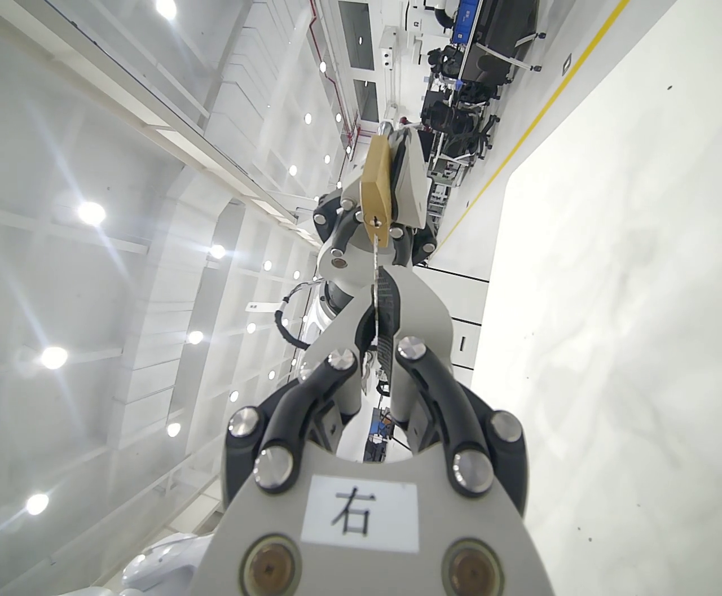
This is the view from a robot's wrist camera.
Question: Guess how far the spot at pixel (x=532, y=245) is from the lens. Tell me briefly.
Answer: The spot at pixel (x=532, y=245) sits 44.4cm from the camera.

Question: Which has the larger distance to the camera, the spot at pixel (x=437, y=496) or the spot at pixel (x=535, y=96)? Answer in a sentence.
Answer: Given the spot at pixel (x=437, y=496) and the spot at pixel (x=535, y=96), the farther one from the lens is the spot at pixel (x=535, y=96).

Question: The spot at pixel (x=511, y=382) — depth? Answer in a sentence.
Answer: The spot at pixel (x=511, y=382) has a depth from the camera of 43.2cm.

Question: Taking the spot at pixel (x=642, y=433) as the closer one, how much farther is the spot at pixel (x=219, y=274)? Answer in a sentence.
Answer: The extra depth of the spot at pixel (x=219, y=274) over the spot at pixel (x=642, y=433) is 381.0cm.

